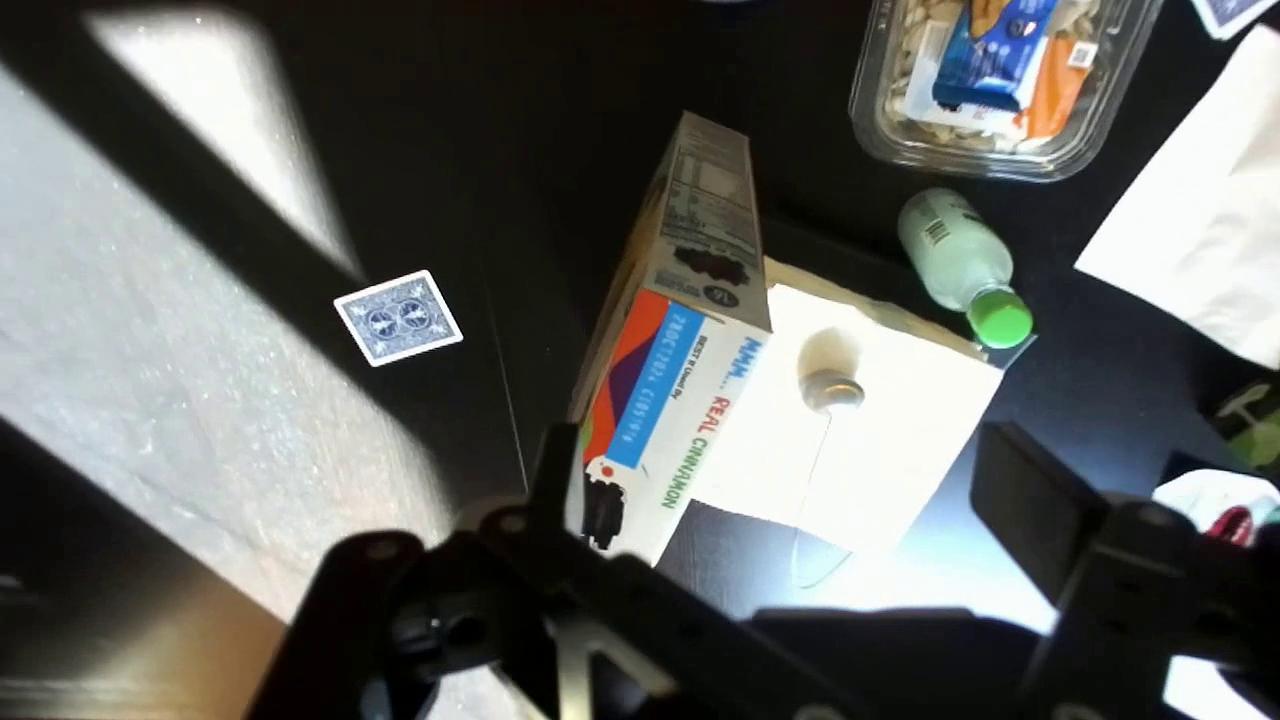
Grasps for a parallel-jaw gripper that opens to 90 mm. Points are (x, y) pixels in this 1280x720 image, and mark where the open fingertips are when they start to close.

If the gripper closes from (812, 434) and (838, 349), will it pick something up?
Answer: Yes

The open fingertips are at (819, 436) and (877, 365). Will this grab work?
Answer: Yes

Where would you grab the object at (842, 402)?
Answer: [[818, 438], [847, 347]]

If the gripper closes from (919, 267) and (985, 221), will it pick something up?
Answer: No

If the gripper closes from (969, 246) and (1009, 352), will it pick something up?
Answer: Yes

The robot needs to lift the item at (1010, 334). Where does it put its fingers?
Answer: [[924, 316], [1049, 273]]

